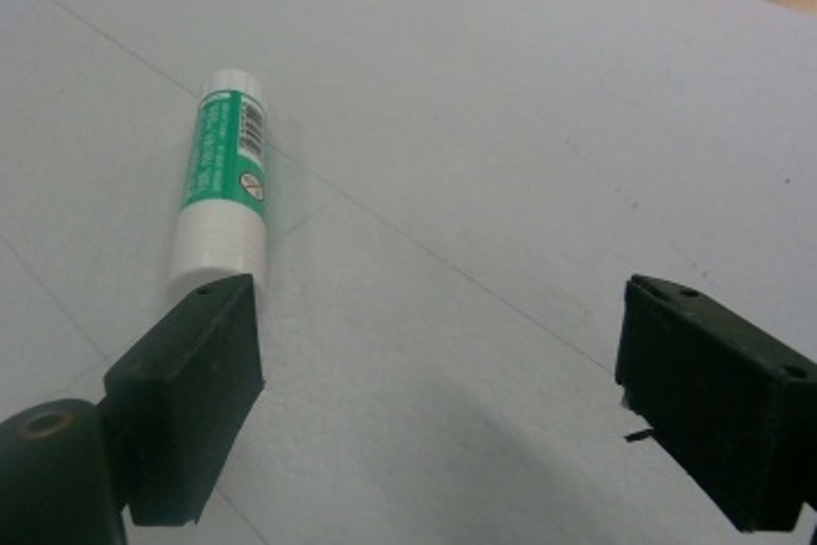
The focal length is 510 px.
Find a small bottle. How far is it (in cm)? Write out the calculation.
Position in the image: (219, 244)
Endpoints: (186, 185), (263, 185)
Apparent size = 263 − 186 = 77 px
Real size ≈ 2.2 cm
Distance from the camera = focal length × real size / apparent size = 510 × 2.2 / 77 = 14.6 cm
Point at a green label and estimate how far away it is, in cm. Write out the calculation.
Position in the image: (226, 177)
Endpoints: (193, 146), (264, 155)
Apparent size = √((264 − 193)² + (155 − 146)²) = 72 px
Real size ≈ 2.2 cm
Distance from the camera = focal length × real size / apparent size = 510 × 2.2 / 72 = 15.6 cm
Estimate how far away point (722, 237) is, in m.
0.18
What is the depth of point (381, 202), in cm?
18.1
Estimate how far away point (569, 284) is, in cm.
16.3
